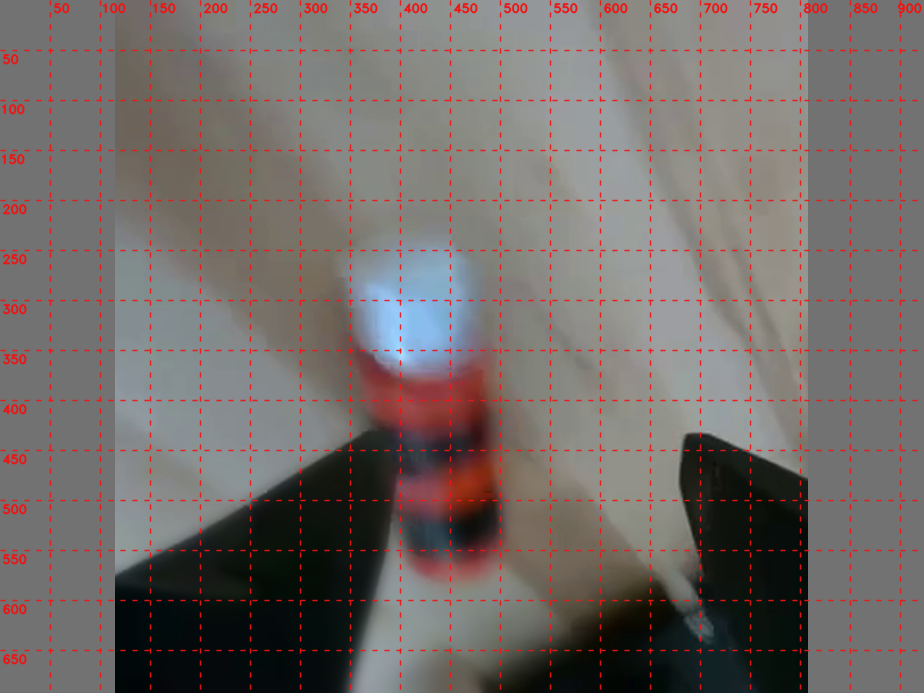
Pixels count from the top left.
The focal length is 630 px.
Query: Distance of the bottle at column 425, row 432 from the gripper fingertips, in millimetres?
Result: approx. 59 millimetres
